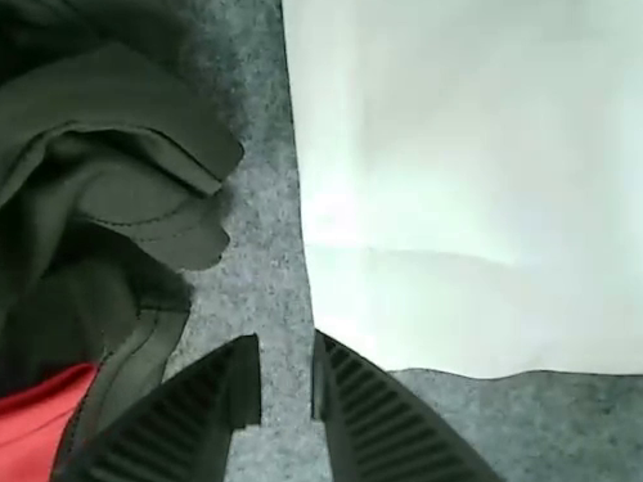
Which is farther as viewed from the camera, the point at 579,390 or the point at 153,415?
the point at 579,390

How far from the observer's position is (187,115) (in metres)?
0.131

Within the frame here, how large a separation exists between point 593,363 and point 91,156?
171 millimetres

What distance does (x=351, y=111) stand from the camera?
0.494 ft

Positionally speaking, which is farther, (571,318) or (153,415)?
(571,318)

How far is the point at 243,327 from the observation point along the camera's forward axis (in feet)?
0.587

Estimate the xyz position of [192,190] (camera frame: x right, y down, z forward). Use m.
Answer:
(-0.031, -0.012, 0.140)

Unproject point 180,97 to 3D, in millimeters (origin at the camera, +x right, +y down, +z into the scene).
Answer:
(-31, -32, 129)

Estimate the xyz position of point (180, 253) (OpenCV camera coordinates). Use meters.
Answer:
(-0.036, 0.003, 0.148)

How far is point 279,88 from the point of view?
0.146 metres

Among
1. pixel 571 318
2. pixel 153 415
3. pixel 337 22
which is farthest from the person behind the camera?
pixel 571 318

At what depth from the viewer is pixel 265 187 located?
158mm

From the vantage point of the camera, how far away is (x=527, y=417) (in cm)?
20.7

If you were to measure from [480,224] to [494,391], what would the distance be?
6.4cm

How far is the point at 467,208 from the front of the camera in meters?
0.168

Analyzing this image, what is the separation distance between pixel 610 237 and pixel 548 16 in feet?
0.225

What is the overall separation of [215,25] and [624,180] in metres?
0.117

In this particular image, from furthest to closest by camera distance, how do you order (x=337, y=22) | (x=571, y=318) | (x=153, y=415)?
(x=571, y=318)
(x=337, y=22)
(x=153, y=415)

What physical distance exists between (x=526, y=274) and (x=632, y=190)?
0.036 meters

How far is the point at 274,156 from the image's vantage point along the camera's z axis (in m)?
0.154

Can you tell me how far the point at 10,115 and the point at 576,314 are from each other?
16.9cm

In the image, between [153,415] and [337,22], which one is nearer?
[153,415]

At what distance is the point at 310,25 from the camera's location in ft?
0.458
